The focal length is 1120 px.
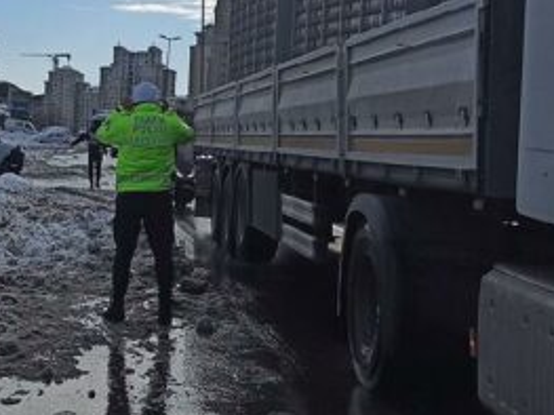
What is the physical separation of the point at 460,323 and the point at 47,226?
10440mm

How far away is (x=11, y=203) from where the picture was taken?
2102 centimetres

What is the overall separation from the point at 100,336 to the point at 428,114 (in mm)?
3542

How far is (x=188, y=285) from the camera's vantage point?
1119cm

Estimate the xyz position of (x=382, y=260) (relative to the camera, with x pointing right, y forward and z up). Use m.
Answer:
(0.59, 6.53, -0.30)

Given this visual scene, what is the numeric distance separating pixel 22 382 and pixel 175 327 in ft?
7.73

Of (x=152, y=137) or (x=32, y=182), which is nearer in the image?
(x=152, y=137)

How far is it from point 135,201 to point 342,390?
2821 millimetres

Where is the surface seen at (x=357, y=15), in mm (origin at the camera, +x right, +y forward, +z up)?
(629, 8928, 1520)

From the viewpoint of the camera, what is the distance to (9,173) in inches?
1248

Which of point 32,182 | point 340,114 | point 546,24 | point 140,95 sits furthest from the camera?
point 32,182

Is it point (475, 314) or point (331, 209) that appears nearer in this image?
point (475, 314)

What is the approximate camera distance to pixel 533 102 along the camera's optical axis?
447 cm

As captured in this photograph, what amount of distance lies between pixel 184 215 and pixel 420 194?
14.9 metres

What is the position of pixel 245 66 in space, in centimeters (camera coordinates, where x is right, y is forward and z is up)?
(-41, 1450, 183)

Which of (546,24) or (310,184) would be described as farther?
(310,184)

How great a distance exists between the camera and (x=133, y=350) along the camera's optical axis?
7.97 meters

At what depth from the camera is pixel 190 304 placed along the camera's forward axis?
33.4 ft

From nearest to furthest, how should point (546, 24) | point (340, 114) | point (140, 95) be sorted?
point (546, 24)
point (340, 114)
point (140, 95)

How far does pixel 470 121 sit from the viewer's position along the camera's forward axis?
5.25 meters

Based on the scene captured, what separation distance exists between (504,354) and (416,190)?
2.01m

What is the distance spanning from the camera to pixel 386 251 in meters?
6.50

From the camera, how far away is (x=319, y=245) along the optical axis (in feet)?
31.6
